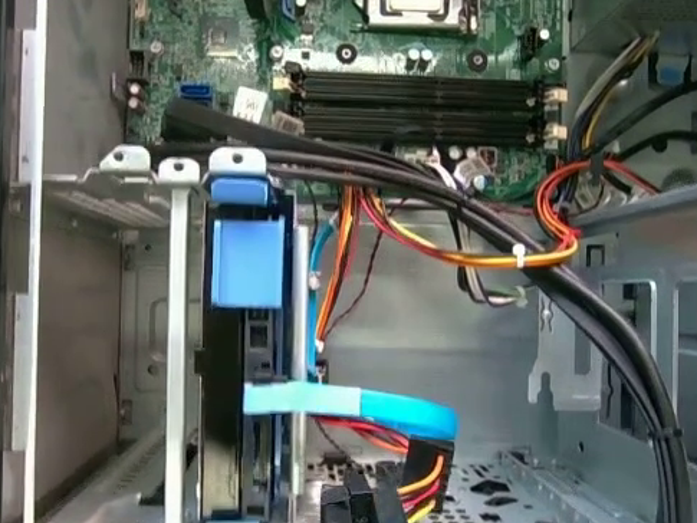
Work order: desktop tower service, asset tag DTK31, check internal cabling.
In three-dimensional space, how far apart are the point at x=656, y=229 and the disk at pixel x=245, y=367?
My estimate is 18.3 cm.

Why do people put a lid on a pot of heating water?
A lid keeps heat in, so the water boils sooner.

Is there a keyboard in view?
No, there is no keyboard in view.

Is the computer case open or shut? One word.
Open

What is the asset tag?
DTK31

Is the gap between the camera and the disk at pixel x=245, y=367 smaller than 39 cm? Answer yes or no.
Yes

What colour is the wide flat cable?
Bright blue

Tell me the distance between the point at x=617, y=273 and the motherboard at pixel x=414, y=20.
About 17.5 cm apart.

